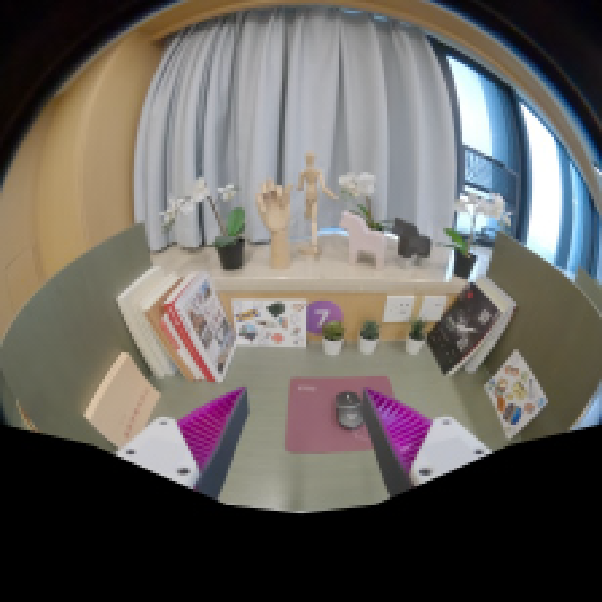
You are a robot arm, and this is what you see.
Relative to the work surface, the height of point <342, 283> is two hundred one millimetres.
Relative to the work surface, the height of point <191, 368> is fifty-one millimetres.
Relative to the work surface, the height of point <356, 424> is twenty-four millimetres.
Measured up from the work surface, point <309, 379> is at zero millimetres.
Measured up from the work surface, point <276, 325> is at seventy-one millimetres.
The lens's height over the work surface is four hundred eighty millimetres.
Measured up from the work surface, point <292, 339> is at twenty-five millimetres.
